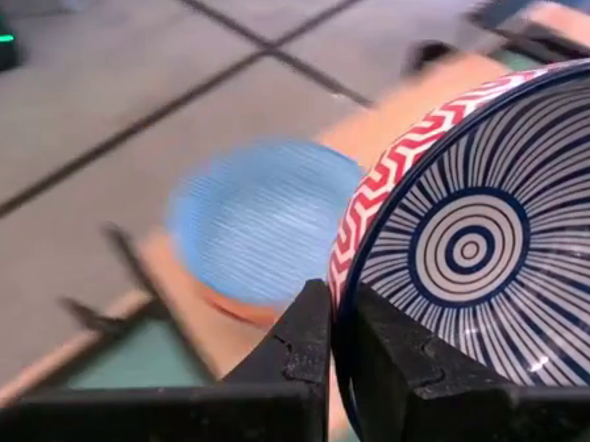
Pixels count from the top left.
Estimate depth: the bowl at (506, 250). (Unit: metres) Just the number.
0.13
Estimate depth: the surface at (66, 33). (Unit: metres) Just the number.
2.44
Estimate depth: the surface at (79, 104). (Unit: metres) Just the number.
2.03
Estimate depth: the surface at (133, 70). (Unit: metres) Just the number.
2.18
